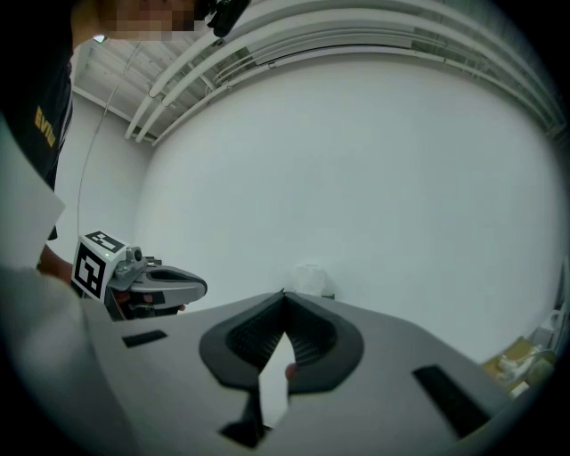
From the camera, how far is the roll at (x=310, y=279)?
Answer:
roughly 41.0 centimetres
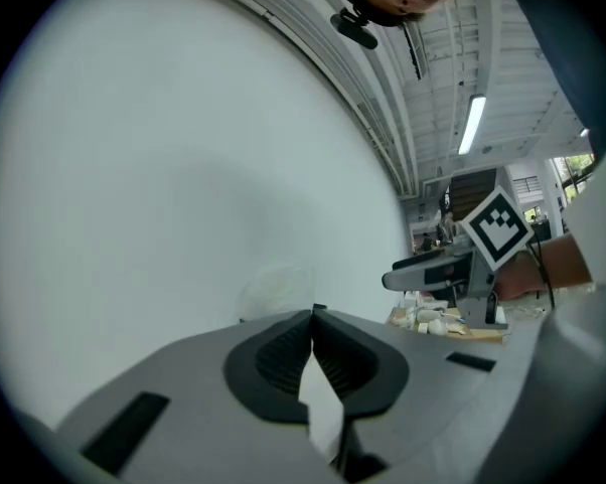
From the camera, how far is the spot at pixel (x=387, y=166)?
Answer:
roughly 198.7 centimetres
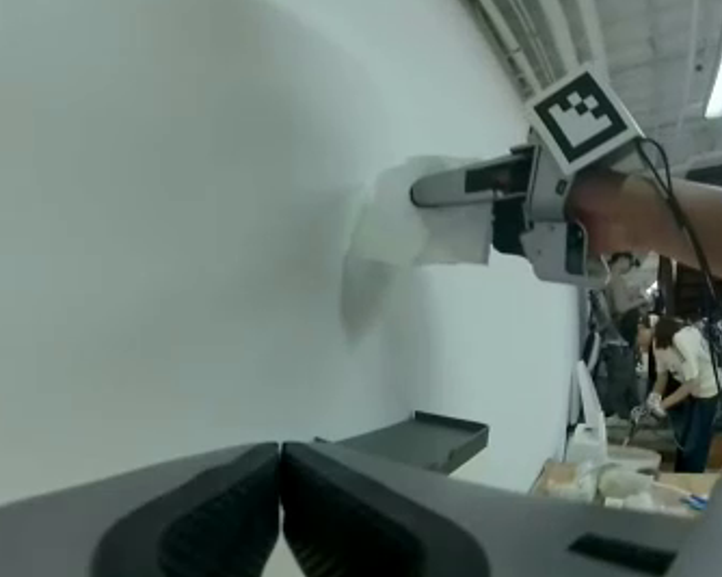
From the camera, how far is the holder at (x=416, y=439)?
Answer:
roughly 29.6 centimetres
